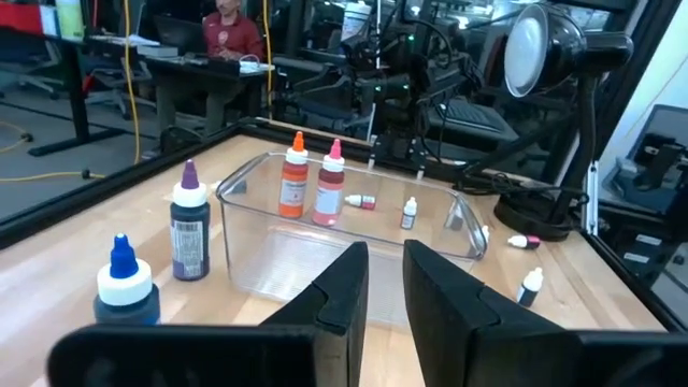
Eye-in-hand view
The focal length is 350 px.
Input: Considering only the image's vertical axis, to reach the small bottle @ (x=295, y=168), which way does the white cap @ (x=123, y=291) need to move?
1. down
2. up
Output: 2
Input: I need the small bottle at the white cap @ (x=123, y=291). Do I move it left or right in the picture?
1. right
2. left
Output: 2
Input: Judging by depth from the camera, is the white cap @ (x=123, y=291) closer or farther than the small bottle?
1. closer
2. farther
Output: 1
